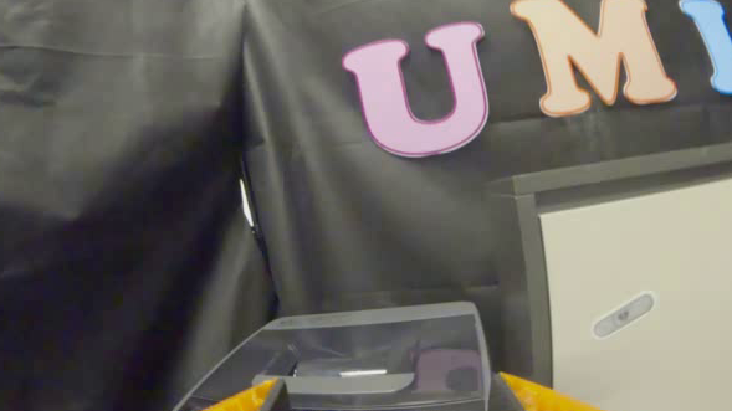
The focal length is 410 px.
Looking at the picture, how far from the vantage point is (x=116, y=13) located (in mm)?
501

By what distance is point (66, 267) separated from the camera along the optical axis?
16.36 inches

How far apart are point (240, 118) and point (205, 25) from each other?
0.241 m

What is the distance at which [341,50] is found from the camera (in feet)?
2.451

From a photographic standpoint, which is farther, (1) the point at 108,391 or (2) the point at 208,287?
(2) the point at 208,287

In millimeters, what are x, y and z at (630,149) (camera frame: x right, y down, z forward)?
(473, -120, 616)

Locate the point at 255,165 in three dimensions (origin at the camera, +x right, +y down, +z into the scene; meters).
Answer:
(-0.220, -0.091, 0.786)

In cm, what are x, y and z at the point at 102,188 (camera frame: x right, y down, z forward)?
(-36.7, -3.0, 48.1)

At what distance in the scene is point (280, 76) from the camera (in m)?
0.761

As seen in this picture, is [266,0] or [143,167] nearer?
[143,167]

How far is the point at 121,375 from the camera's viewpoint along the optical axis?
18.14 inches

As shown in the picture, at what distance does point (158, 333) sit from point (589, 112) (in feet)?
2.758

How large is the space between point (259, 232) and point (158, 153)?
29.3 centimetres

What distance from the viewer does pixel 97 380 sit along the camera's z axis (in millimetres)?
420

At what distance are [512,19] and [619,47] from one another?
0.702 feet

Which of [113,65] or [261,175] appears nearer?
[113,65]

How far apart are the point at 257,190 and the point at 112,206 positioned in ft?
1.078

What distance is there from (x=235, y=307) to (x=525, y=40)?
77.4 centimetres

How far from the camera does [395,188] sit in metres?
0.735

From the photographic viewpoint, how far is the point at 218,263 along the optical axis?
0.708 m

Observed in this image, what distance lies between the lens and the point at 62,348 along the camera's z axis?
38.5 cm
